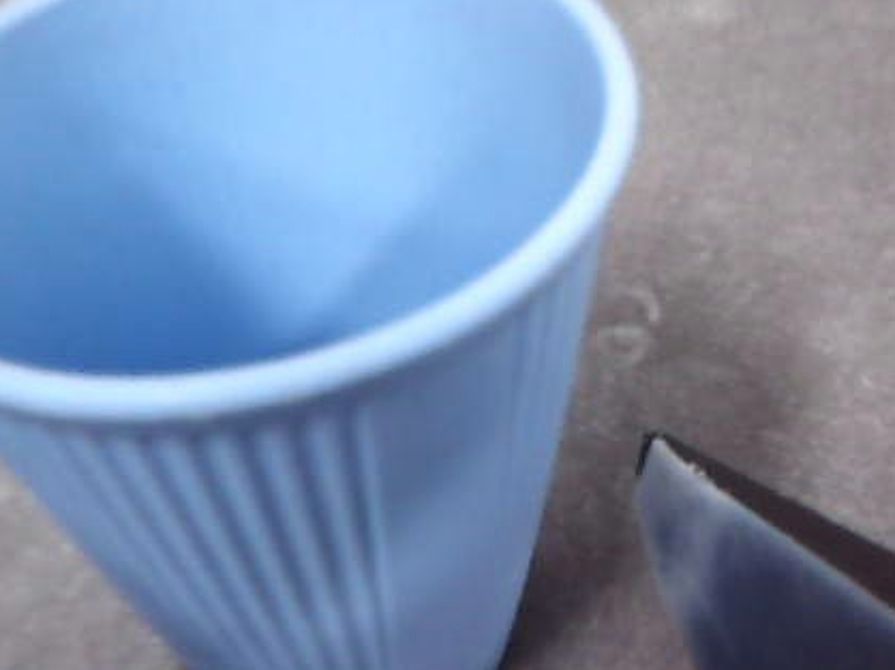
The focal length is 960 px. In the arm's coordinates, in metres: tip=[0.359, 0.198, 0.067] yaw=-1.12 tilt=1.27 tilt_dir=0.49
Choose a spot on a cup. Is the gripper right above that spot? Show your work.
Cup: at (230, 221)
Where the gripper would land: (339, 652)
Error right in the picture ≈ -0.011 m
Error up in the picture ≈ 0.039 m
Picture right, in the arm's axes = (cos(yaw), sin(yaw)) = (cos(-1.12), sin(-1.12)) = (0.436, -0.900)
Picture up, in the arm's axes = (-sin(yaw), cos(yaw)) = (0.900, 0.436)
Move = error right × picture right + error up × picture up = -0.011 × (0.436, -0.900) + 0.039 × (0.900, 0.436) = (0.030, 0.027) m
Target = tip + move = (0.359, 0.198) + (0.030, 0.027) = (0.389, 0.225) m
Distance to move = √(0.030² + 0.027²) = 0.040 m
Lined up (within 0.02 m)? 0.040 ≥ 0.02, so no
